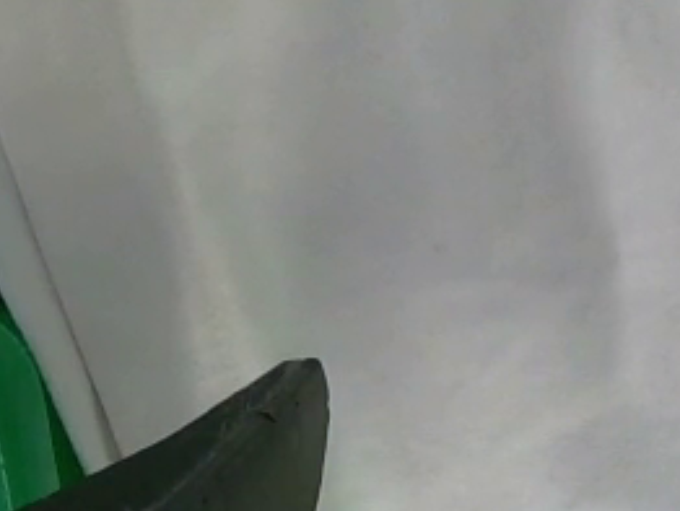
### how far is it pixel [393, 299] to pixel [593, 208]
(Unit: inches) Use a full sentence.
The estimated distance from pixel [593, 208] to pixel [393, 299] is 1.7 inches.

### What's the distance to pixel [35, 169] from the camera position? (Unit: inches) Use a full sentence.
The range from the camera to pixel [35, 169] is 8.1 inches.

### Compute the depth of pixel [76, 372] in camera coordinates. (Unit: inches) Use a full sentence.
Pixel [76, 372] sits 7.7 inches from the camera.

